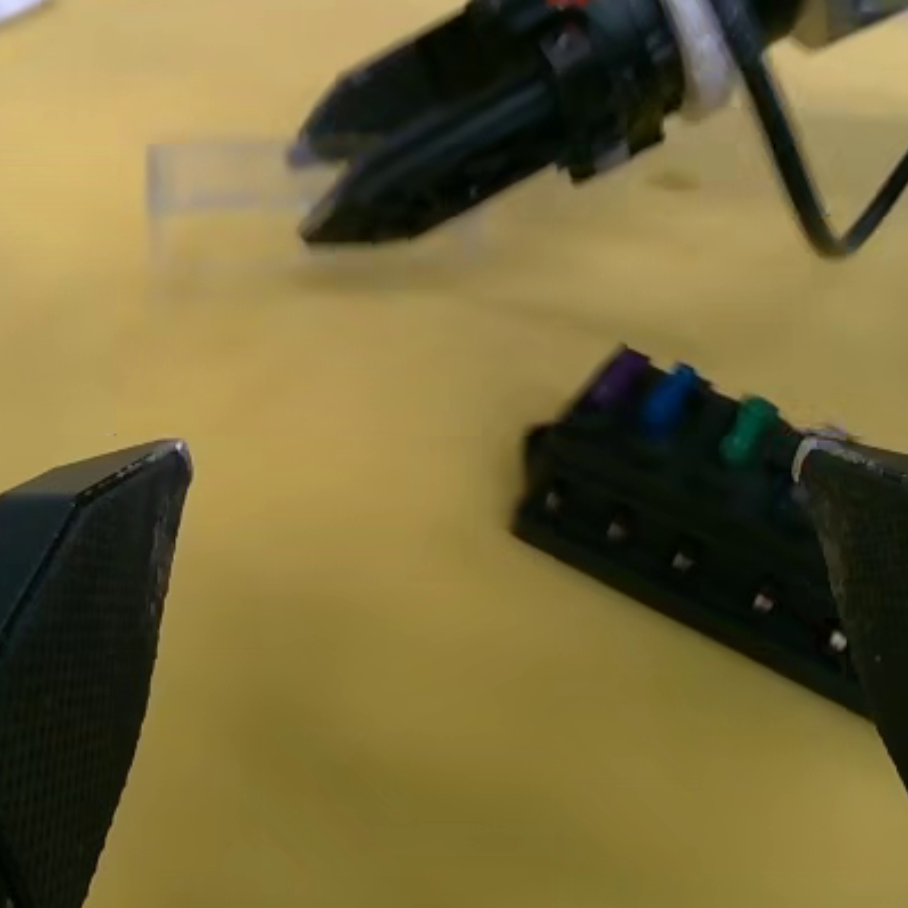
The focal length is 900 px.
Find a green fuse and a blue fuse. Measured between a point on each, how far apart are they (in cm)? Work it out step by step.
Green fuse: at (756, 416), depth ≈ 19.0 cm
Blue fuse: at (665, 409), depth ≈ 19.5 cm
Offset in the image plane ≈ 1.8 cm
Depth offset = 19.5 - 19.0 = 0.5 cm
Distance = √(offset in the image plane² + depth offset²) = √(1.8² + 0.5²) = 1.9 cm
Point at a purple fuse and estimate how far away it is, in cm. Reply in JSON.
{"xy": [623, 375], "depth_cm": 20.7}
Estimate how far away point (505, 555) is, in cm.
21.0
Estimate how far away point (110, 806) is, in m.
0.08
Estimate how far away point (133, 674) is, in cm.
8.3
